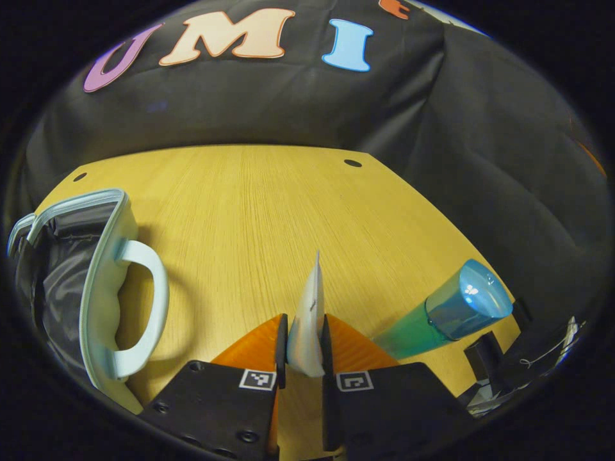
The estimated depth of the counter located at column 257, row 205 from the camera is 30.9 centimeters.
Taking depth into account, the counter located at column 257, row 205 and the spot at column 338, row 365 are 27.8 centimeters apart.
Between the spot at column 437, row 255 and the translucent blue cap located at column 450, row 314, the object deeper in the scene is the spot at column 437, row 255.
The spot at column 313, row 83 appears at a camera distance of 45.4 centimeters.
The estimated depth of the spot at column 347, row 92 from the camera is 49.2 centimeters.
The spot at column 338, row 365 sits 7.2 centimeters from the camera.
